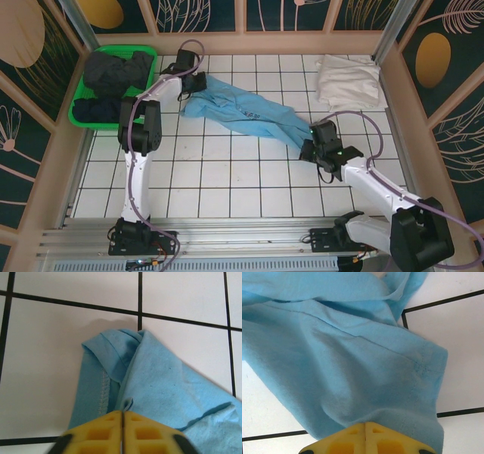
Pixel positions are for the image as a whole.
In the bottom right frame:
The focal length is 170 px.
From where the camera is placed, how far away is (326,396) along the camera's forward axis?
142 mm

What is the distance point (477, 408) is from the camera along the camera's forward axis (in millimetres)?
140

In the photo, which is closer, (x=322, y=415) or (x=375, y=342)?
(x=322, y=415)

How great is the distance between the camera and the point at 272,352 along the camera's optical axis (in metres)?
0.15

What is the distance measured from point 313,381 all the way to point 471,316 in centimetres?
15.2

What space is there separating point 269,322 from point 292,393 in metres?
0.10

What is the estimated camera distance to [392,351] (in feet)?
0.50

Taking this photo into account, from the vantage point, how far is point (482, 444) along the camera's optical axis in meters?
0.14

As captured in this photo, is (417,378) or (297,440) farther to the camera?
(297,440)

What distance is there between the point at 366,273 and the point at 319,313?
2.31 inches

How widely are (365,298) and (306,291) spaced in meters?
0.07

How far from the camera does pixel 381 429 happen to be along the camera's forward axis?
0.260ft

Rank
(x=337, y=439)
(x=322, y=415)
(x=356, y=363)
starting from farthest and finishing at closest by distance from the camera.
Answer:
(x=356, y=363), (x=322, y=415), (x=337, y=439)

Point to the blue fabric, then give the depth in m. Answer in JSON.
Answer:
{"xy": [352, 372], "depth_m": 0.150}

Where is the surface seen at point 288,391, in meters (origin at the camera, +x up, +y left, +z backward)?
(-0.022, 0.059, -0.133)

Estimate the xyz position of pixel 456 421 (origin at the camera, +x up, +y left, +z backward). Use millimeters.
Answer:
(-49, -79, -141)

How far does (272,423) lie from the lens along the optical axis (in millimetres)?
179

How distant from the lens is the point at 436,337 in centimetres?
15.6
